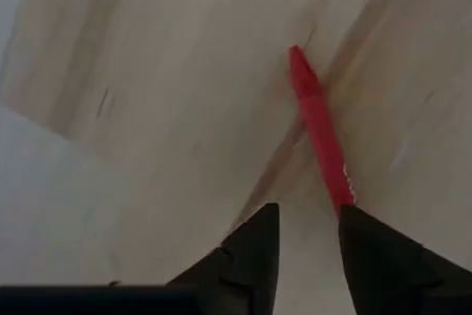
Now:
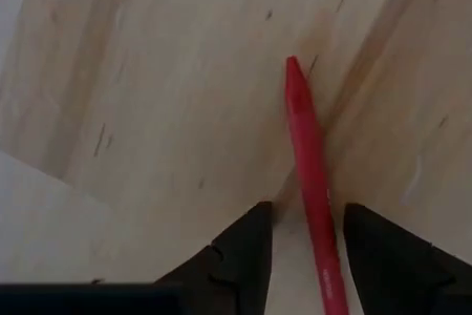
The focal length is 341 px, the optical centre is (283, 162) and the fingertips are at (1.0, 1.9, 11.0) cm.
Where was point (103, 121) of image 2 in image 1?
[107, 83]
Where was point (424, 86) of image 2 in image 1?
[410, 64]
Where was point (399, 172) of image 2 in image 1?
[386, 143]
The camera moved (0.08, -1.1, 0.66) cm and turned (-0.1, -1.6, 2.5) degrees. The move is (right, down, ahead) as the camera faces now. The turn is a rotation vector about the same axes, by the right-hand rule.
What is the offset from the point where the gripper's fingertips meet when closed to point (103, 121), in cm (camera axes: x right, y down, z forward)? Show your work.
Same point in image 1: (107, 83)
Lens distortion: small
With the camera's turn undone = (107, 83) rotated by (0.1, 1.6, -2.5) degrees = (116, 91)
Disparity in y = 91 - 121 = -30 px
Pixels from centre = 91 - 162 = -71 px
Depth = (focal length * move down - pixels from centre * move ahead) / disparity = (341 * (-1.1) - (-71) * 0.66) / (-30) = (-375.1 - (-46.86)) / (-30) = -328.24 / (-30) = 10.9 cm
Right of the camera = (x - centre x) * depth / focal length = (103 - 283) * 10.9 / 341 = -5.8 cm
Down from the camera = (y - centre y) * depth / focal length = (121 - 162) * 10.9 / 341 = -1.3 cm
Offset = (right, down, depth) - fingertips = (-5.8, -1.3, 10.9) - (1.0, 1.9, 11.0) = (-6.8, -3.2, -0.1) cm
Between the fingers? no
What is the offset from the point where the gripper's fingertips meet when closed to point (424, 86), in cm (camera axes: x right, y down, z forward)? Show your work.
Same point in image 1: (410, 64)
Lens distortion: small
With the camera's turn undone = (410, 64) rotated by (0.1, 1.6, -2.5) degrees = (417, 57)
Disparity in y = 57 - 86 = -29 px
Pixels from centre = 57 - 162 = -105 px
Depth = (focal length * move down - pixels from centre * move ahead) / disparity = (341 * (-1.1) - (-105) * 0.66) / (-29) = (-375.1 - (-69.3)) / (-29) = -305.8 / (-29) = 10.5 cm
Right of the camera = (x - centre x) * depth / focal length = (424 - 283) * 10.5 / 341 = 4.3 cm
Down from the camera = (y - centre y) * depth / focal length = (86 - 162) * 10.5 / 341 = -2.3 cm
Offset = (right, down, depth) - fingertips = (4.3, -2.3, 10.5) - (1.0, 1.9, 11.0) = (3.3, -4.2, -0.5) cm
Between the fingers? no
